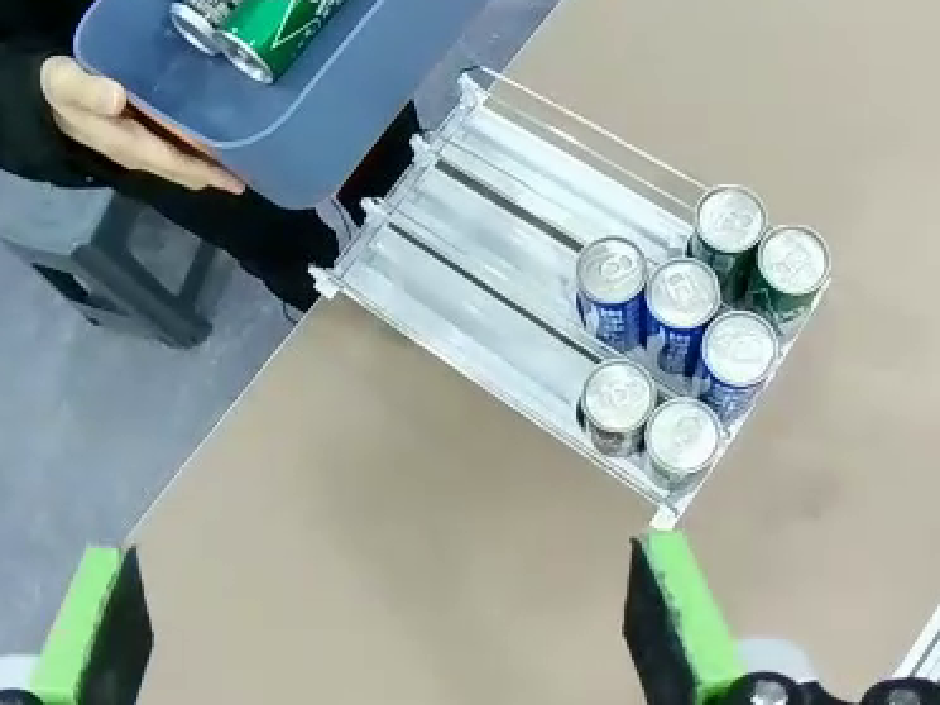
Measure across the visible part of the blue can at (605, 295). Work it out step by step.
Physical size ≈ 4.6 cm
Endpoints: (577, 295), (643, 295)
Size in pixels = 643 - 577 = 66 px
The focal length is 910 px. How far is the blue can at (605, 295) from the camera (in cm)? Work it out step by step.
Distance from the camera = focal length · physical size / size in pixels = 910 · 4.6 / 66 = 63.4 cm
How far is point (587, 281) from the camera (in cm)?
62.6
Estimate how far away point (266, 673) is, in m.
0.72
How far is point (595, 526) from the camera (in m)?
0.70
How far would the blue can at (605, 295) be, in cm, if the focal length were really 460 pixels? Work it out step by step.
Distance from the camera = focal length · physical size / size in pixels = 460 · 4.6 / 66 = 32.1 cm
